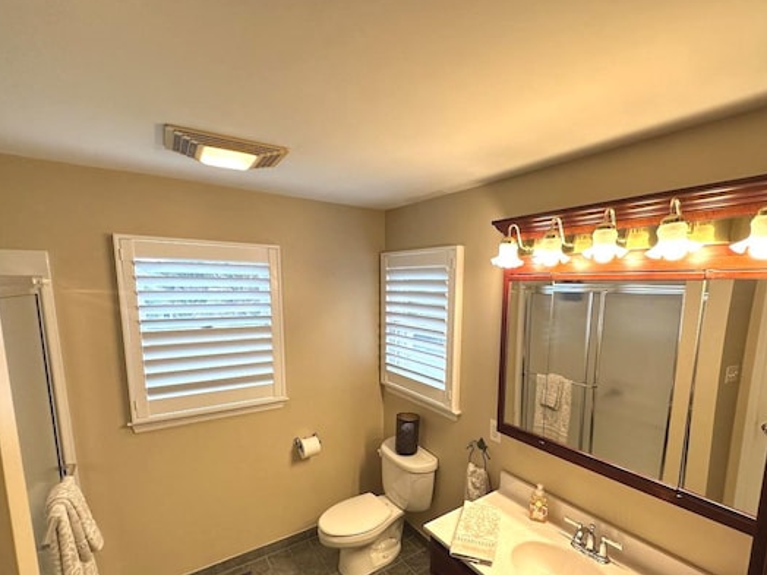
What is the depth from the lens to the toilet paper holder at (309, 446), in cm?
251.2
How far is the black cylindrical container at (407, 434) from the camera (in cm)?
243.9
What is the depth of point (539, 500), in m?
1.683
